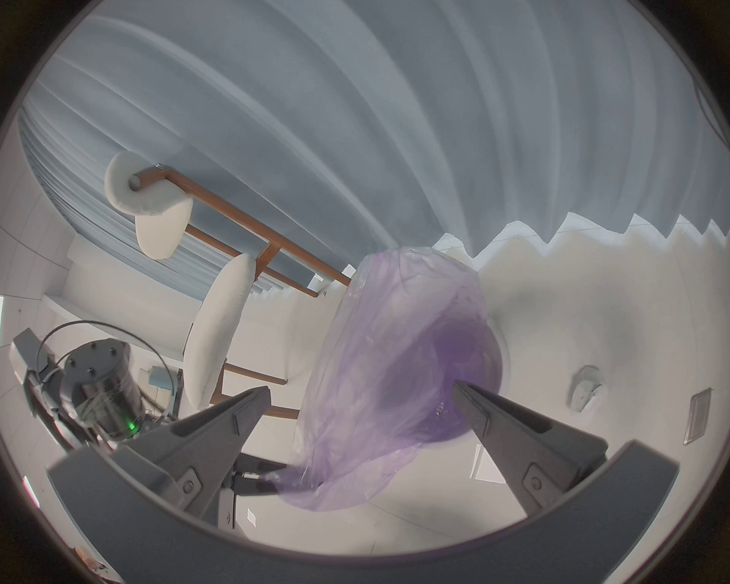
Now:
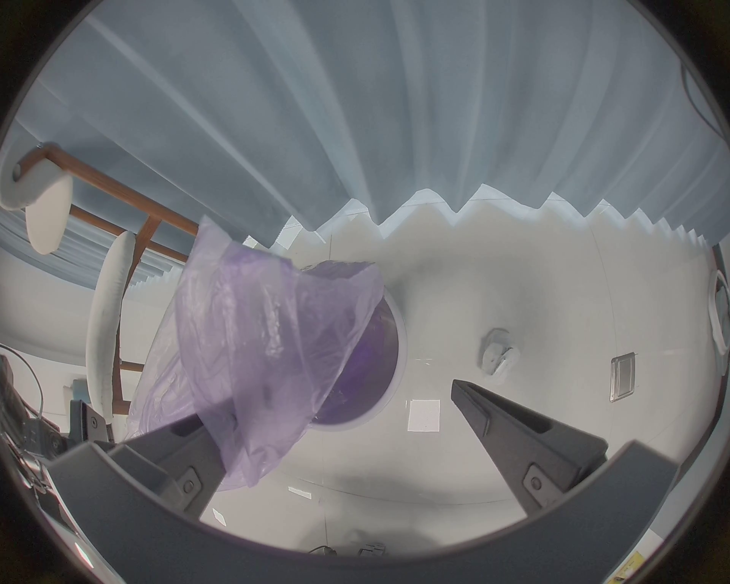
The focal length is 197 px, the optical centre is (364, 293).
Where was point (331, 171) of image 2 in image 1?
[427, 208]
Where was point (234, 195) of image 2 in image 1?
[340, 229]
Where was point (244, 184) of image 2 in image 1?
[348, 220]
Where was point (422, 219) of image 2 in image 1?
[514, 252]
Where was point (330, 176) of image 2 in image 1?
[427, 214]
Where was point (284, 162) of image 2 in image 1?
[388, 202]
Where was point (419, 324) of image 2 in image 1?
[511, 358]
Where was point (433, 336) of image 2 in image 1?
[524, 371]
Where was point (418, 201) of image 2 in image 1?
[509, 234]
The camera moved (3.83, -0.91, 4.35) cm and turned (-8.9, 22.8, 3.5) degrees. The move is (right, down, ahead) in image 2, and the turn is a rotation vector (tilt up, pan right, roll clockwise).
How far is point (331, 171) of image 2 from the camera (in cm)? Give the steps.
In image 1: (427, 208)
Lens distortion: too large to triangulate
Depth by eye ≈ 43.9 cm
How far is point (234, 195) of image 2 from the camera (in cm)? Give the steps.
In image 1: (340, 229)
Lens distortion: too large to triangulate
Depth by eye ≈ 42.1 cm
